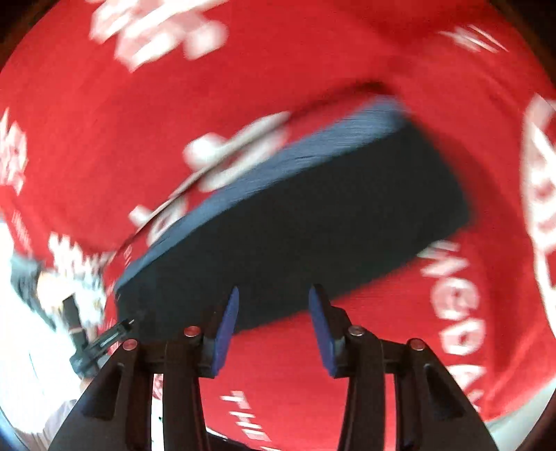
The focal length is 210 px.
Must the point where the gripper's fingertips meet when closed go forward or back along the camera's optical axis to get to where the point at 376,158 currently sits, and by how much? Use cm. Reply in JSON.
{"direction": "forward", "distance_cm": 8.3}

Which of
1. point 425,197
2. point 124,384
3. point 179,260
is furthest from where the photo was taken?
point 179,260

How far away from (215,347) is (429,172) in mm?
246

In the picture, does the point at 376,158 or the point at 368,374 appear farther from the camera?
the point at 376,158

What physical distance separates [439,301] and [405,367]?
5.82 inches

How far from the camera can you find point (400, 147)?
20.0 centimetres

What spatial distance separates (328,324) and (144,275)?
404 millimetres

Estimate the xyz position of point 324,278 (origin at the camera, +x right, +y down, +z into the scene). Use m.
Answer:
(0.053, 0.044, 0.215)

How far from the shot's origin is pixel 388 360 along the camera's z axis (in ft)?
0.20

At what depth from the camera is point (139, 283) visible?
1.224 ft

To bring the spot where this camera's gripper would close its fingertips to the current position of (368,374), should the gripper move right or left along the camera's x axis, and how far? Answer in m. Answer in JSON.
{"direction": "right", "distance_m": 0.030}

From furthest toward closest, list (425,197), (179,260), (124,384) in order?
(179,260) → (425,197) → (124,384)

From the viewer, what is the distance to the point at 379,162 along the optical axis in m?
0.21

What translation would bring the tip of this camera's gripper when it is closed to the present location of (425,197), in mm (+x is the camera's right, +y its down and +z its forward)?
(156, -77, 51)

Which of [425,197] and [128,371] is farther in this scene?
[425,197]

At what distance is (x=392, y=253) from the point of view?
189 mm

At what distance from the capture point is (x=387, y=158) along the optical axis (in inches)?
8.09

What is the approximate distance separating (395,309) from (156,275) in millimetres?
373

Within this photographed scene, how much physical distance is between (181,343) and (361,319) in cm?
17.5

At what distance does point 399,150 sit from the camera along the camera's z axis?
0.657 feet

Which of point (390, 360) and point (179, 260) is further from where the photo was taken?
point (179, 260)

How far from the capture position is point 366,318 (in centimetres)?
18.7

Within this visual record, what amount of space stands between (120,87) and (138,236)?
34.6cm

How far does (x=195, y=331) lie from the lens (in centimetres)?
8.0

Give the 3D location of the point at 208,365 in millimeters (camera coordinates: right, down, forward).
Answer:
(-23, 47, 65)

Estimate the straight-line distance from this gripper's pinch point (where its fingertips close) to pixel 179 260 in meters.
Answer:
0.25

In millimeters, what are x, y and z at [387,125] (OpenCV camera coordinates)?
(139, -135, 211)
